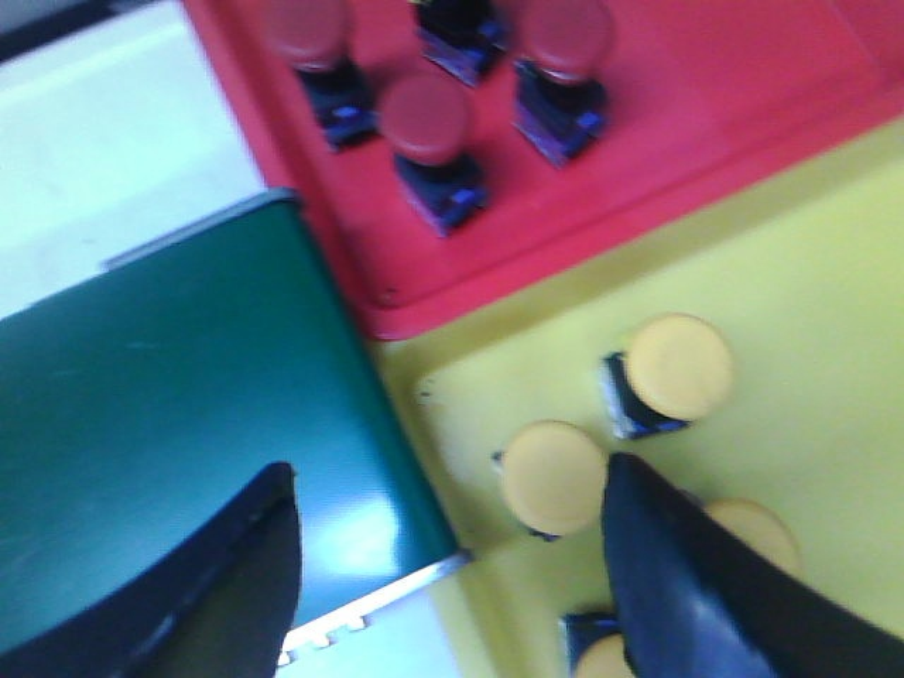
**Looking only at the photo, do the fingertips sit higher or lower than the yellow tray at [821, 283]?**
lower

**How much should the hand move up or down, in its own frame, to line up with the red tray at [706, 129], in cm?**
up: 3.8 cm

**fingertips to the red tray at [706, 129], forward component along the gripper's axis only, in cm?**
~26.8 cm

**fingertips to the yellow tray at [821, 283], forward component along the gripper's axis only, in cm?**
~22.1 cm

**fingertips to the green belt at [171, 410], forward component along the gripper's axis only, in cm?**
~13.2 cm

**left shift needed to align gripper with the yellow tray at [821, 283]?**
no

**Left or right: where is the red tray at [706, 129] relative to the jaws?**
right

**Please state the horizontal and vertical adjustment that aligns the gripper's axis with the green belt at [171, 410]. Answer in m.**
left: 0.106 m, down: 0.050 m

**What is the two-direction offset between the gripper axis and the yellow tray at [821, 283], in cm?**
right: 17.2 cm, down: 2.8 cm

